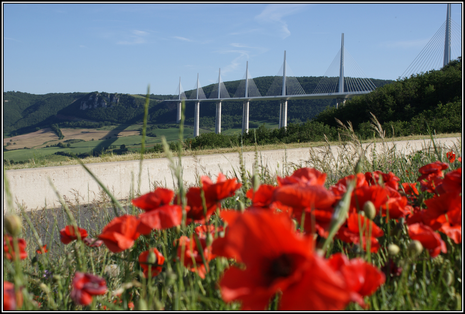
[INFO] camera range to the red poppy flower located at 276,265: 0.18 m
